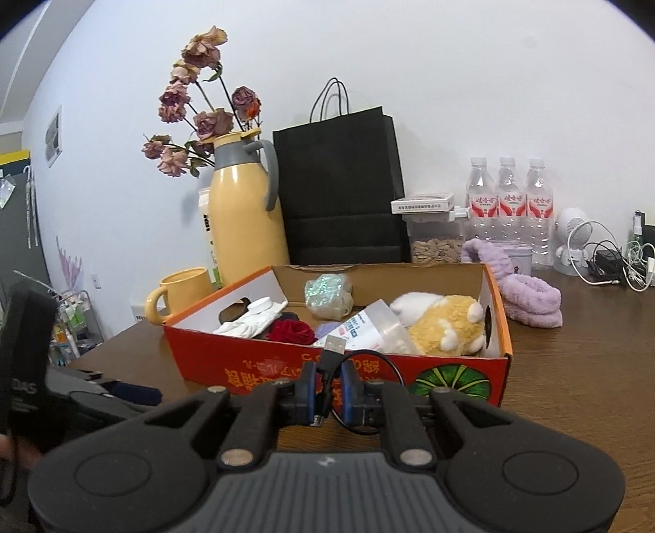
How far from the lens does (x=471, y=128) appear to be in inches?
20.43

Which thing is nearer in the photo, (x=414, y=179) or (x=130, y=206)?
(x=414, y=179)

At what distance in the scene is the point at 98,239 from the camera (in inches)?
47.76

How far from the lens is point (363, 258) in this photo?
59.6cm

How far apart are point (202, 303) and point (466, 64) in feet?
2.248

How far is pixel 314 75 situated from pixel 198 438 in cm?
78.0

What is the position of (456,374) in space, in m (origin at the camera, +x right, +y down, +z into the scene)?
(0.084, 0.052, 0.182)

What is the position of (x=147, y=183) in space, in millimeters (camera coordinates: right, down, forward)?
(-675, -419, 938)

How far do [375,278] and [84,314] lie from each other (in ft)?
6.135

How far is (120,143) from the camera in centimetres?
93.5

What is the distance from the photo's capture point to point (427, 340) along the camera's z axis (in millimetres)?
254

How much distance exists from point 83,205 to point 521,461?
186.3 cm

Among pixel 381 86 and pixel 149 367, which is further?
pixel 381 86

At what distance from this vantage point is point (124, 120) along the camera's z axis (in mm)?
884

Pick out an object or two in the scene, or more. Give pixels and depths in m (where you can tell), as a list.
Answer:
- plush toy [446,324]: 0.263 m
- black USB cable [334,352]
- box [286,373]
- black paper bag [339,184]: 0.573 m

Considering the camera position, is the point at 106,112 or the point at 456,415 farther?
the point at 106,112

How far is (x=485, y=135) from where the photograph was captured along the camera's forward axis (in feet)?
1.682

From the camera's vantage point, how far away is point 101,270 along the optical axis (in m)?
1.290
